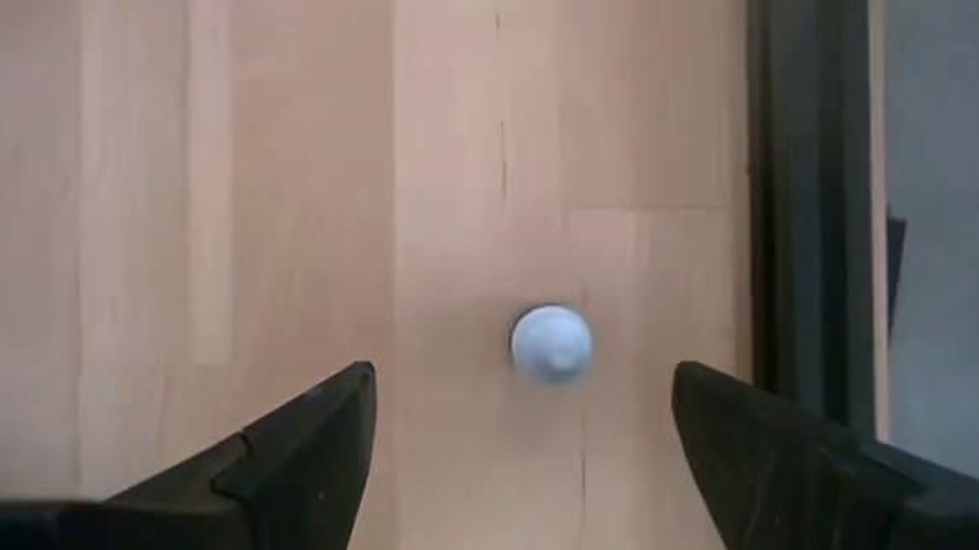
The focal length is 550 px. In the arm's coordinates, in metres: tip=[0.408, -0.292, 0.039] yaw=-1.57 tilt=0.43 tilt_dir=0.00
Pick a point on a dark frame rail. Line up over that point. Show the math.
Dark frame rail: pixel (809, 185)
Spot straight below the gripper: (501, 381)
Offset right in the image: about 0.077 m
Offset up in the image: about 0.050 m
Image right, in the arm's axes = (cos(yaw), sin(yaw)) = (cos(-1.57), sin(-1.57)) = (0.001, -1.000)
Image up, in the arm's axes = (-sin(yaw), cos(yaw)) = (1.000, 0.001)
Move = offset right * image right + offset up * image up = 0.077 * (0.001, -1.000) + 0.050 * (1.000, 0.001) = (0.050, -0.077) m
Goal = tip + move = (0.408, -0.292) + (0.050, -0.077) = (0.458, -0.369) m
Length of the move = sqrt(0.050^2 + (-0.077)^2) = 0.092 m
Lined up to begin with (within 0.02 m)? 0.092 >= 0.02, so no
